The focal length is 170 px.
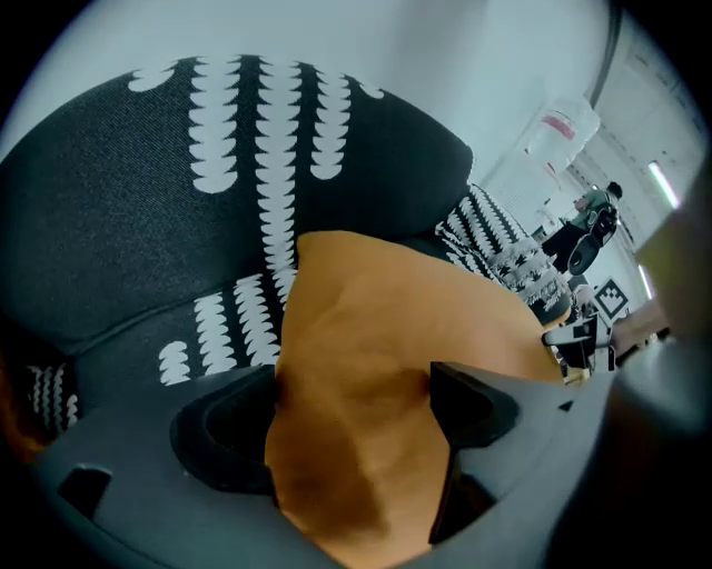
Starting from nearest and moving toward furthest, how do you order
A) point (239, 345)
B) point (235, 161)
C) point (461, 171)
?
point (235, 161), point (239, 345), point (461, 171)

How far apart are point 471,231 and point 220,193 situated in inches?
26.09

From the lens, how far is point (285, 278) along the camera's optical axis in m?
0.269

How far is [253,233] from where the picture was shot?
196 millimetres

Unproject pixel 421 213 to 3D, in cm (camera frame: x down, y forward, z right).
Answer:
(-18.3, 41.1, 16.7)

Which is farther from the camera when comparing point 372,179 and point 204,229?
point 372,179

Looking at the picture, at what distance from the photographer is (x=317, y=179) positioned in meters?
0.201

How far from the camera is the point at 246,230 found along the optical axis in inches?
7.39

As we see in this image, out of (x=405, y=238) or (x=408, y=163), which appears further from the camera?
(x=405, y=238)

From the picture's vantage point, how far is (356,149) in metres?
0.201

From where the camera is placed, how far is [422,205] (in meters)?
0.386

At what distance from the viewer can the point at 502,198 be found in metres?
0.692

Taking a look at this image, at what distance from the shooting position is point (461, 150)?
345mm

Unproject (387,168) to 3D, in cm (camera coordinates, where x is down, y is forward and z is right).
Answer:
(-19.8, 25.5, 5.1)

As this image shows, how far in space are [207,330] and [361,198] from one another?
0.314 m

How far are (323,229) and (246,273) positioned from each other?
14.0cm

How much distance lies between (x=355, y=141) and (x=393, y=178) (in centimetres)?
10.9

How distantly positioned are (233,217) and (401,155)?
28.1cm

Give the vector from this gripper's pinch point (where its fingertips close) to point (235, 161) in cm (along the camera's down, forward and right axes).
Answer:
(-18.0, 1.9, -13.5)

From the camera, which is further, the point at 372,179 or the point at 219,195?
the point at 372,179

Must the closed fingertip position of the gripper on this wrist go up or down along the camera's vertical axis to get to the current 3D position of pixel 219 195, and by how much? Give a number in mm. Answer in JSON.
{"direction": "up", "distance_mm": 149}

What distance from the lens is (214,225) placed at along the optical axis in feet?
0.512

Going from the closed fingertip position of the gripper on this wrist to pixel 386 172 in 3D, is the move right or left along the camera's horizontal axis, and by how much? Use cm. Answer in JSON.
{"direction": "right", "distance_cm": 4.2}

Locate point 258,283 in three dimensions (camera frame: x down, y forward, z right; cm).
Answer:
(0.2, 25.2, -16.2)

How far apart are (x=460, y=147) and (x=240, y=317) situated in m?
0.621

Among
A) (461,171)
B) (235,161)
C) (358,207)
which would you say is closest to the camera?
(235,161)

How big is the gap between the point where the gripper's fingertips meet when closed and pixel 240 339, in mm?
189
